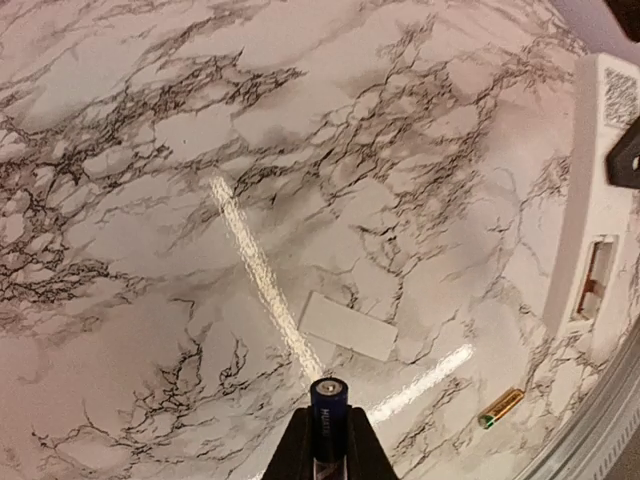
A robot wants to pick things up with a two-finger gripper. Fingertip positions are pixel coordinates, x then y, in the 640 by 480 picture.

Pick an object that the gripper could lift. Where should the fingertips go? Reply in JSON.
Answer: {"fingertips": [[493, 391], [505, 422]]}

